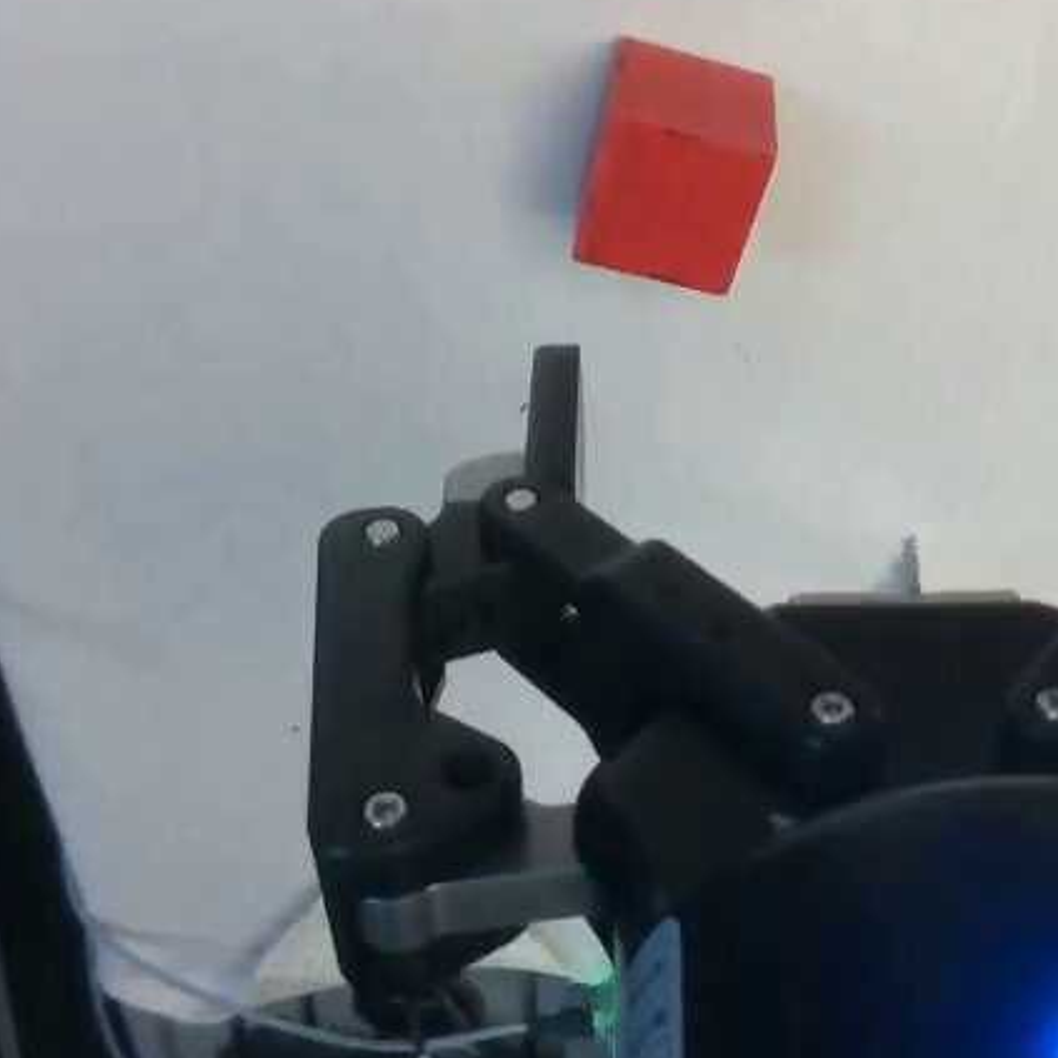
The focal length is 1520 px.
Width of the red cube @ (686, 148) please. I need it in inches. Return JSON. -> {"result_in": 2.0}
